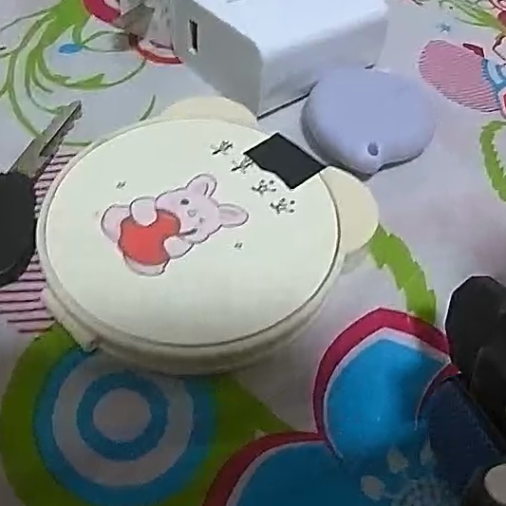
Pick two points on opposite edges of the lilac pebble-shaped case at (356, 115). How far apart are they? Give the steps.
Actual span ≈ 3.8 cm
Edges: (308, 95), (427, 145)
Span in pixels = √((427 − 308)² + (145 − 95)²) = 129 px
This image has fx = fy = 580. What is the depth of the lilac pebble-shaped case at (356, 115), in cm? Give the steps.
Distance from the camera = focal length × actual span ÷ span in pixels = 580 × 3.8 ÷ 129 = 17.1 cm
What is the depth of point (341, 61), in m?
0.178
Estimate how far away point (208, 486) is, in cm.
10.4
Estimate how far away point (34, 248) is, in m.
0.142
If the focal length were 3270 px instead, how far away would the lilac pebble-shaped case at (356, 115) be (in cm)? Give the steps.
Distance from the camera = focal length × actual span ÷ span in pixels = 3270 × 3.8 ÷ 129 = 96.3 cm
